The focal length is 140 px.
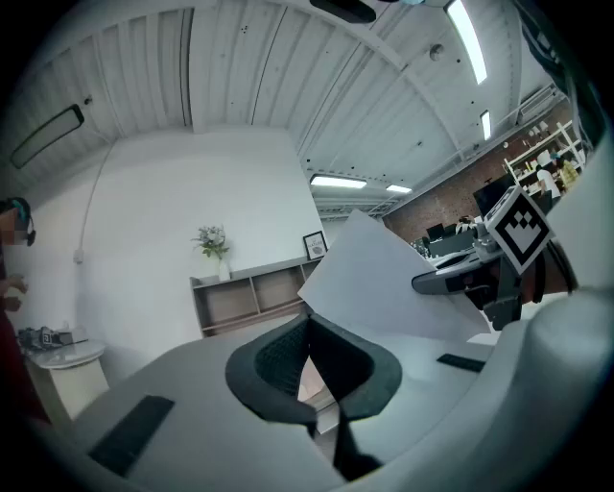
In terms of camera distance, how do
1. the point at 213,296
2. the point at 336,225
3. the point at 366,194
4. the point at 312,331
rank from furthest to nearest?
1. the point at 336,225
2. the point at 366,194
3. the point at 213,296
4. the point at 312,331

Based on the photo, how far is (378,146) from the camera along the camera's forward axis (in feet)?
7.969

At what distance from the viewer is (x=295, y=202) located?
4.120 feet

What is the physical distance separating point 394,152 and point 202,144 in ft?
11.537

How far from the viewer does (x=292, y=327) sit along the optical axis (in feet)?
0.284

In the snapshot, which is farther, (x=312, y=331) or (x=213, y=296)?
(x=213, y=296)

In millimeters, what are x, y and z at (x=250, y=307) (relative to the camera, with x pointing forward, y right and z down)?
(838, -362, 408)

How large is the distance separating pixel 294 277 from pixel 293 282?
0.035 meters

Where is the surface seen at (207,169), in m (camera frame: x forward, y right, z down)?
(1.009, -0.853, -0.628)

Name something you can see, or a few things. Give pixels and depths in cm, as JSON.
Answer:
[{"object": "sheet", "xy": [384, 280], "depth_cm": 22.0}]

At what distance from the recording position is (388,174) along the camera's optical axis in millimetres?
3473

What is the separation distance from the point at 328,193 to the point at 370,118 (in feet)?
6.980

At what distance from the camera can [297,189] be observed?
1317mm

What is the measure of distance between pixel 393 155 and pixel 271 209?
128.92 inches

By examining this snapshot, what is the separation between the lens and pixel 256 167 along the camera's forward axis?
121.3 cm

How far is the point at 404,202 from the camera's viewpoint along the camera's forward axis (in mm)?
5063

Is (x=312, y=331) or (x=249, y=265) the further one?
(x=249, y=265)

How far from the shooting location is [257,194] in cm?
112.3
